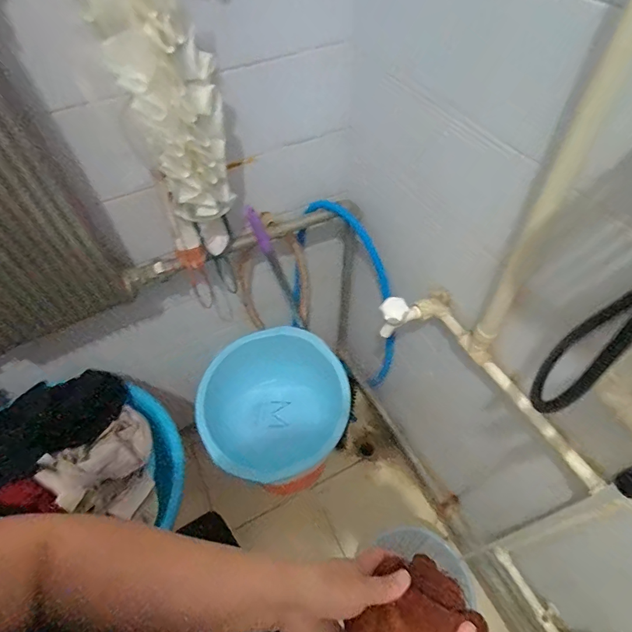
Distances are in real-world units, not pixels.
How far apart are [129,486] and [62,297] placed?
371mm

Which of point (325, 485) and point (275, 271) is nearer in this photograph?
point (275, 271)

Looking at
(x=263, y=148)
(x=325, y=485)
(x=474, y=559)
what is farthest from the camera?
(x=325, y=485)

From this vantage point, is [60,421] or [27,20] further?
[60,421]

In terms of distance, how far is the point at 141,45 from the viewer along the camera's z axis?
1.602ft

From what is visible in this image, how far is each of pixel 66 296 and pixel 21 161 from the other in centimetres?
31.7

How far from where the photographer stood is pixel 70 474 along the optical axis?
0.676 meters

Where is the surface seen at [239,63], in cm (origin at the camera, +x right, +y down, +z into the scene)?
(-11.8, -38.9, 62.0)

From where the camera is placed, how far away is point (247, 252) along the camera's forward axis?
86.7cm

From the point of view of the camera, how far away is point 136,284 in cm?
74.9

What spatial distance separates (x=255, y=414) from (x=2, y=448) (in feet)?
1.700

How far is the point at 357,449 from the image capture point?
1.309 meters

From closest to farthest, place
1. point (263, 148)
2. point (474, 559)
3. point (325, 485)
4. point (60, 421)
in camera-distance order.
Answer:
point (263, 148)
point (60, 421)
point (474, 559)
point (325, 485)

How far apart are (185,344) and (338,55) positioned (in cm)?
72.0

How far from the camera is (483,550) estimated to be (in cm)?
94.0

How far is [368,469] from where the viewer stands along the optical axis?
1276mm

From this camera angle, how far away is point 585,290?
469 millimetres

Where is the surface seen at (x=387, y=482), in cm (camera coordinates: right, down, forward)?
(22.2, 51.7, 125.0)

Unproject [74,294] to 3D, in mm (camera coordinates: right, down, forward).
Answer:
(-460, -40, 765)

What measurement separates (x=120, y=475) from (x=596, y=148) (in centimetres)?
82.5

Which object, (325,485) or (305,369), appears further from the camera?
(325,485)

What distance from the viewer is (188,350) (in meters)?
1.041

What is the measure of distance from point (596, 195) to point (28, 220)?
74.0cm
